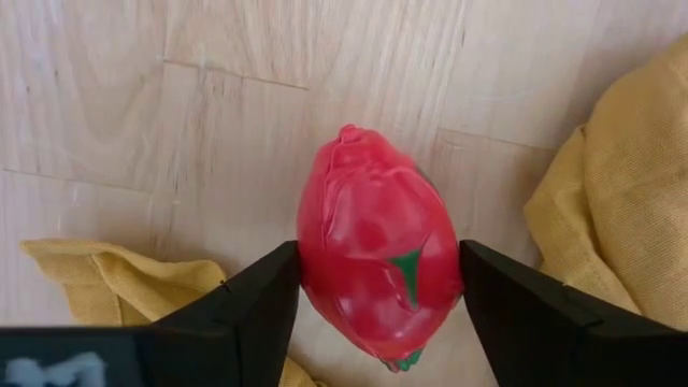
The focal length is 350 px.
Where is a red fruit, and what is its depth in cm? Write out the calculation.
Position in the image: (378, 248)
Endpoints: (304, 190), (453, 306)
Span in the image = √((453 - 304)² + (306 - 190)²) = 189 px
Physical span ≈ 5.0 cm
Depth = focal length × physical span / span in the image = 350 × 5.0 / 189 = 9.3 cm
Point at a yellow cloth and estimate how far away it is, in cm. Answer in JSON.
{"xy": [125, 288], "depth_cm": 11.6}
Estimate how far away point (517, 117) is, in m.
0.126
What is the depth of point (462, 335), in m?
0.146
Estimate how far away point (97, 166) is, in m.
0.115
